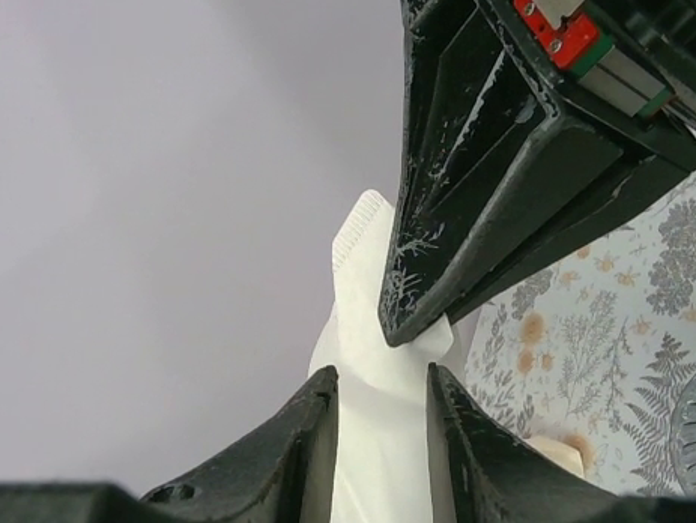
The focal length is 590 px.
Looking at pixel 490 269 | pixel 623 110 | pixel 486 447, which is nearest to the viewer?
pixel 486 447

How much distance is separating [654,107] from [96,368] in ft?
2.178

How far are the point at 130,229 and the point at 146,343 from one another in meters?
0.130

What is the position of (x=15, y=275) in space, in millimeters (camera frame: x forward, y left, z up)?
(631, 343, -16)

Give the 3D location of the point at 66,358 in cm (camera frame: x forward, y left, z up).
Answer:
(65.2, 30.4, -10.6)

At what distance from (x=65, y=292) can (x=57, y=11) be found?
28.8cm

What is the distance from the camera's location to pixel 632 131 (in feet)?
0.365

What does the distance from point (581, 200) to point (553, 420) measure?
582 mm

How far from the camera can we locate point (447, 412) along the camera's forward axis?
0.106 metres

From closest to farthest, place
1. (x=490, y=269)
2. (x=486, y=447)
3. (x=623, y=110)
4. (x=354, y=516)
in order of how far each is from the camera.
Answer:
(x=486, y=447) → (x=623, y=110) → (x=490, y=269) → (x=354, y=516)

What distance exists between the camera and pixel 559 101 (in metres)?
0.104

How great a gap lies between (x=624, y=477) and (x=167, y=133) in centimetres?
60.2

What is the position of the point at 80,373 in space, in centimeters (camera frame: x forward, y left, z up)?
(65.8, 29.2, -12.4)

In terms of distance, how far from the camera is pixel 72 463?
658 mm

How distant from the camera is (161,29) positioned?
2.200 ft

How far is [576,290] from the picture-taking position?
0.678 meters

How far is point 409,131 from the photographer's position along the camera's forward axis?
0.156 m

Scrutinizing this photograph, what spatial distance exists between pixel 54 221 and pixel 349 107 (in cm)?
36.2

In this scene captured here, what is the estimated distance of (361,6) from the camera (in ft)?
2.462

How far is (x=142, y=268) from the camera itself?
2.216 feet

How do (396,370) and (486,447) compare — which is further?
(396,370)

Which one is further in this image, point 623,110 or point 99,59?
point 99,59
